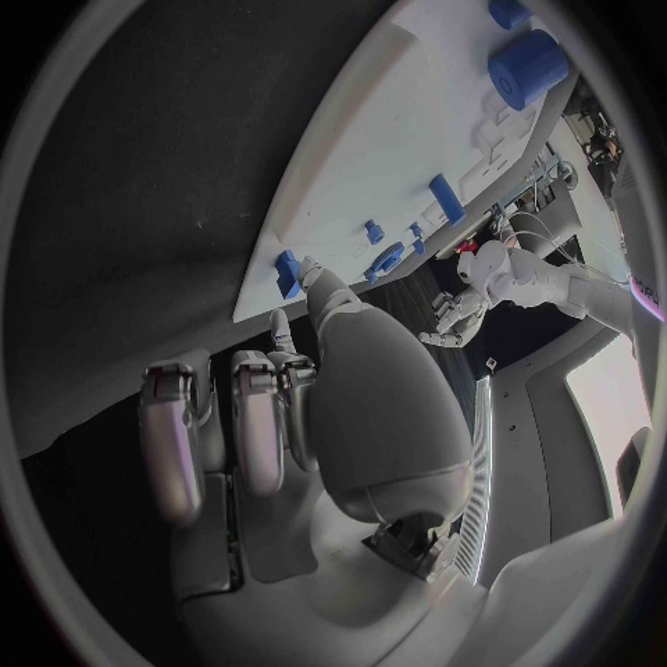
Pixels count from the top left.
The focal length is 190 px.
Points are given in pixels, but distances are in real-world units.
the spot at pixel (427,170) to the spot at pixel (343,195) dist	79 millimeters
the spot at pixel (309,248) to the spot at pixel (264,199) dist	59 millimeters
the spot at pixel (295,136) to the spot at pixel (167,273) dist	96 millimeters
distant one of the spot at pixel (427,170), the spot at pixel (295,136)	The spot at pixel (427,170)
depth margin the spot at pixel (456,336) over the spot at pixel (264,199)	280 millimeters
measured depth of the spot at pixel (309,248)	150 millimeters
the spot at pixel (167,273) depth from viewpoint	88 millimeters
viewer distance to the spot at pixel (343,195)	98 millimeters
